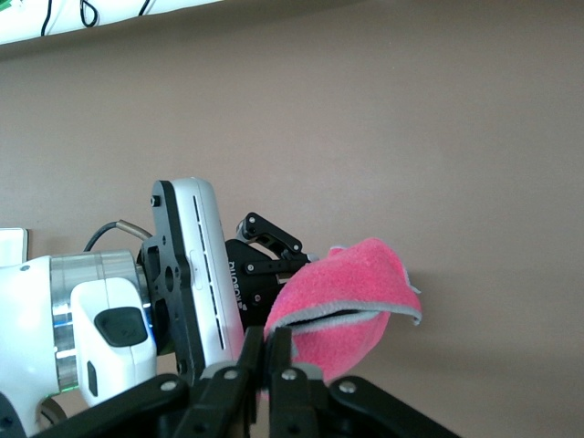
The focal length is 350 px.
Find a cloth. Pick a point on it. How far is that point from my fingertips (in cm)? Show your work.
Where the fingertips would meet: at (271, 348), depth: about 16.4 cm
Cloth: at (351, 305), depth: about 17.4 cm
Ahead = object depth - fingertip depth = 17.4 - 16.4 = 1.0 cm
Right of the fingertips: about 3.9 cm
Down from the fingertips: about -1.8 cm
Straight-line distance = sqrt(ahead^2 + right^2 + down^2) = sqrt(1.0^2 + 3.9^2 + (-1.8)^2) = 4.4 cm
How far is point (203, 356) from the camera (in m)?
0.18
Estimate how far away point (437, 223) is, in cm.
50.6
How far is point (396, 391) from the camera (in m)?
0.51
